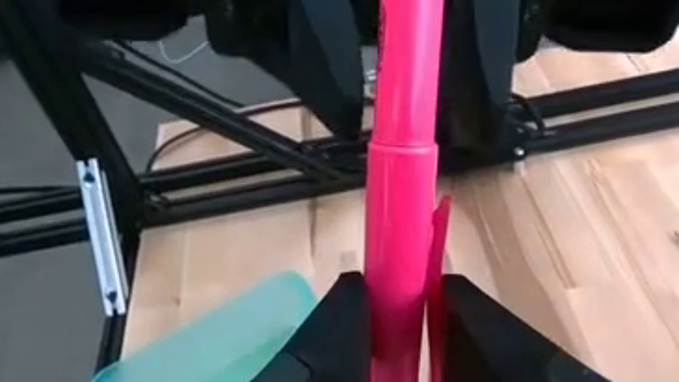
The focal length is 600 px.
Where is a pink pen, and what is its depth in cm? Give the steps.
Pixel: (404, 228)
Opposite edges: (369, 165), (436, 167)
Span in the image = √((436 − 369)² + (167 − 165)²) = 67 px
Physical span ≈ 1.1 cm
Distance = focal length × physical span / span in the image = 600 × 1.1 / 67 = 9.9 cm
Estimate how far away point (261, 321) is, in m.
0.518
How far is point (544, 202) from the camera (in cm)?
60.7
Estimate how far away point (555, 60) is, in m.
0.760
